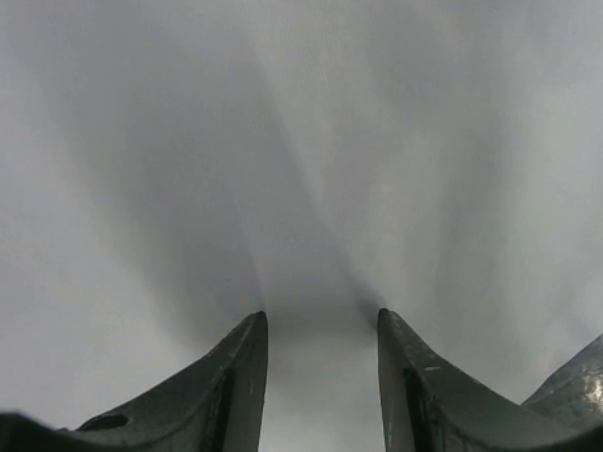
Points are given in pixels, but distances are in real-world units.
How far apart, point to point, are pixel (x=156, y=207) and pixel (x=52, y=90)?
I get 4 centimeters.
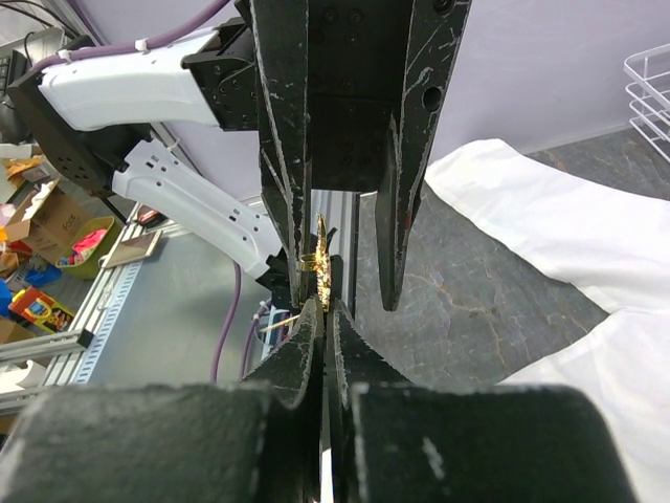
How far apart, point to point, are pixel (x=404, y=15) and pixel (x=47, y=156)?
I get 41 centimeters.
